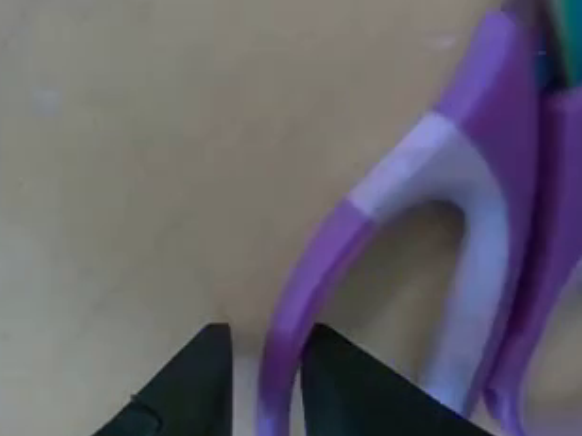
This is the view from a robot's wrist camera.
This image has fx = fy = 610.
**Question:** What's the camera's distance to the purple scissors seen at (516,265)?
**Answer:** ~10.9 cm

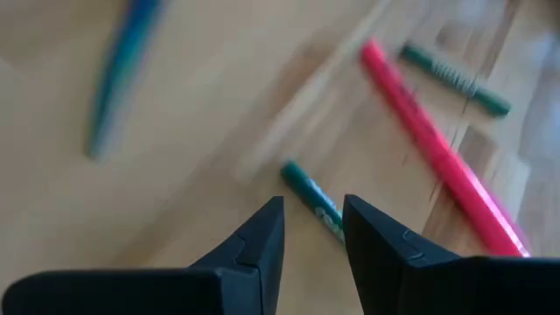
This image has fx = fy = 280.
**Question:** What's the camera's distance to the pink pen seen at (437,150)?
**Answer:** ~14.9 cm

